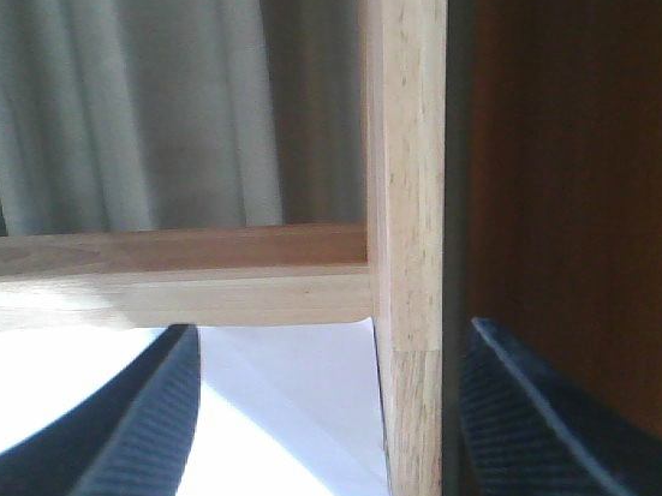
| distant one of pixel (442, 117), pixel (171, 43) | pixel (171, 43) |
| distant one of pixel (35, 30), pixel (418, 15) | pixel (35, 30) |
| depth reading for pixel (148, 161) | 0.566m |
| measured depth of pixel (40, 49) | 0.525m |
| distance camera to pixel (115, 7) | 0.512m |
